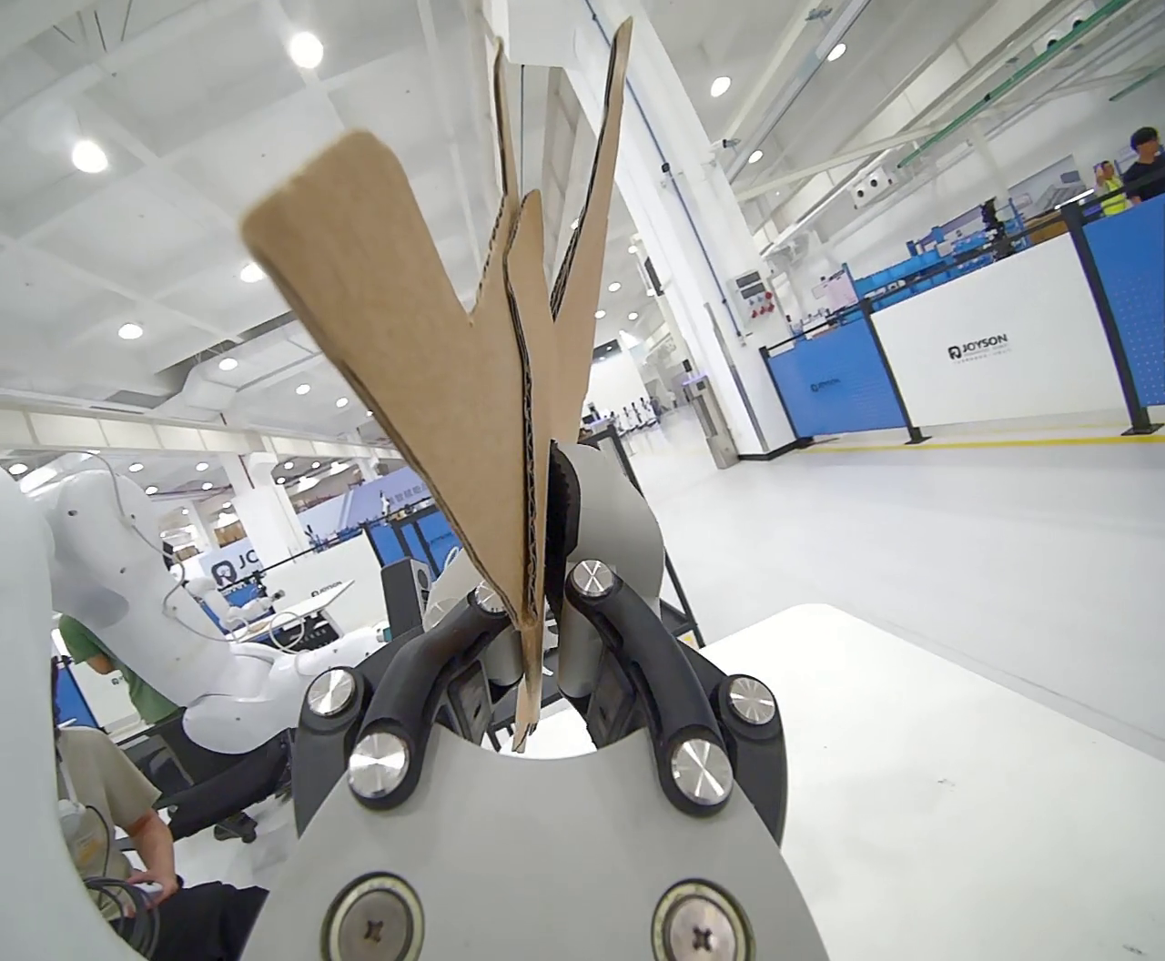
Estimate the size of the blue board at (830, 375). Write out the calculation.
Physical size ~ 83.1 cm
Endpoints: (815, 336), (853, 431)
Size in pixels = sqrt((853 - 815)**2 + (431 - 336)**2) = 102 px
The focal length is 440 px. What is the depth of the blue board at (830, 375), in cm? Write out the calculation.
Depth = focal length * physical size / size in pixels = 440 * 83.1 / 102 = 358.5 cm
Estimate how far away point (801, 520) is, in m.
2.61
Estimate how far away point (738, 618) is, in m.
1.95
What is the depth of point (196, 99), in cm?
241.4
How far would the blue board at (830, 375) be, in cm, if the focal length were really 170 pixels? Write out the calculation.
Depth = focal length * physical size / size in pixels = 170 * 83.1 / 102 = 138.5 cm
